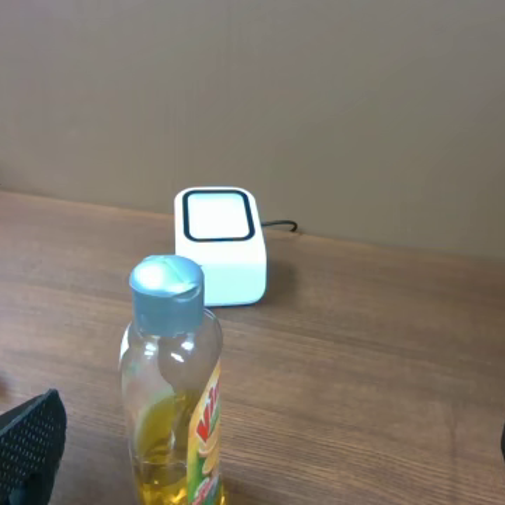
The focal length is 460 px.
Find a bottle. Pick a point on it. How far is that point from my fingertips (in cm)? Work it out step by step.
Where the fingertips would meet: at (283, 418), depth ~ 9.5 cm
Bottle: at (171, 357), depth ~ 19.4 cm
Ahead = object depth - fingertip depth = 19.4 - 9.5 = 9.9 cm
Right of the fingertips ~ -4.8 cm
Down from the fingertips ~ 1.0 cm
Distance = sqrt(ahead**2 + right**2 + down**2) = sqrt(9.9**2 + (-4.8)**2 + 1.0**2) = 11.0 cm
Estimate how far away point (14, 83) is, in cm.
64.9
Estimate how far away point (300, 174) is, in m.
0.615
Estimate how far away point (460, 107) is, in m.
0.535
